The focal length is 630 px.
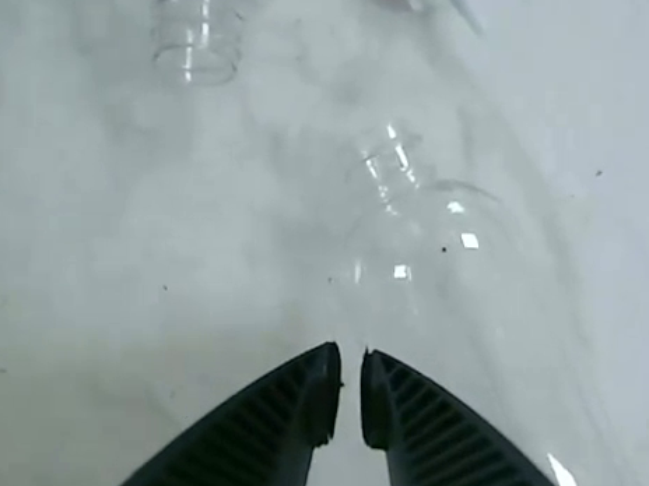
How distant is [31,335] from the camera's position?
14.4cm

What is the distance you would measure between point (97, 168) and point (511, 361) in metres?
0.112

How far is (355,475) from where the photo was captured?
14.8cm

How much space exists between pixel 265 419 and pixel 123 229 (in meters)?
0.065

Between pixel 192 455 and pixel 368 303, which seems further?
pixel 368 303

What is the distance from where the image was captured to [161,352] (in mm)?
147

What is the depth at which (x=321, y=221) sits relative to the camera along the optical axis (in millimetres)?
160

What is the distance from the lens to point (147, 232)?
152 mm

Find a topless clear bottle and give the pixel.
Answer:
[417,226]

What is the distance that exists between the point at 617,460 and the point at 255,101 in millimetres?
132

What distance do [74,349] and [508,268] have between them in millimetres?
107

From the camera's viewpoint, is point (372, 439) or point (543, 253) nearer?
point (372, 439)

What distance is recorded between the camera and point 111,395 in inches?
5.66

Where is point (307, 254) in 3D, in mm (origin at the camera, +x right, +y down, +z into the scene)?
(-4, 3, 158)

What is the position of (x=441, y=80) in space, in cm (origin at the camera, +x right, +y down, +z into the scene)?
(3.2, -4.5, 17.3)

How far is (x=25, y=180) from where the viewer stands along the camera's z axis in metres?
0.150

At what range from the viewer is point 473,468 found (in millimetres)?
94
